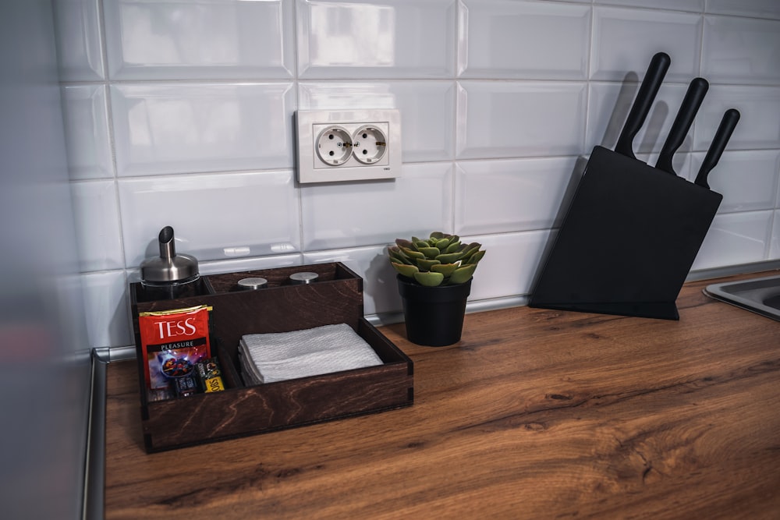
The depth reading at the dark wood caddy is 905 mm.
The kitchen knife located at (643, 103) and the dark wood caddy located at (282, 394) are 592 mm apart.
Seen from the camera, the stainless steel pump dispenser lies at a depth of 1003 mm.
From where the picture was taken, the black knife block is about 1206 mm away.
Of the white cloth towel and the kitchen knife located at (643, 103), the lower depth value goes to the white cloth towel.
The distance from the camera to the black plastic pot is 1082 mm.
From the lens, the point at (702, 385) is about 1000 mm away.
